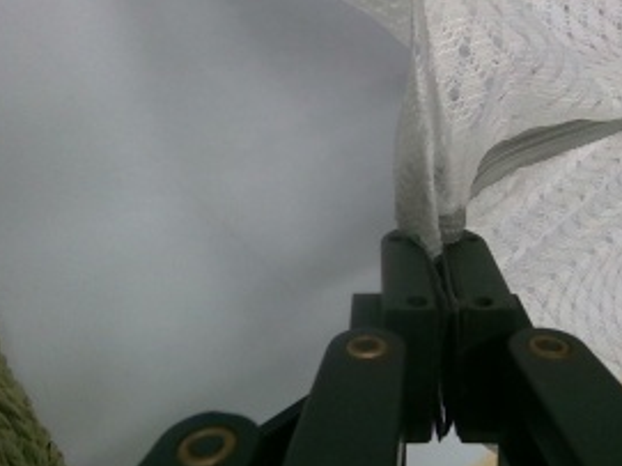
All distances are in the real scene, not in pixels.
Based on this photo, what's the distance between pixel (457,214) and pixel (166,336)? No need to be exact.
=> 4 inches.
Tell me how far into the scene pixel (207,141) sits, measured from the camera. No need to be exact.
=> 7 inches.
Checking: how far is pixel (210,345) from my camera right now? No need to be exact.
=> 6 inches.
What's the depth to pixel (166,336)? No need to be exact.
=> 6 inches.
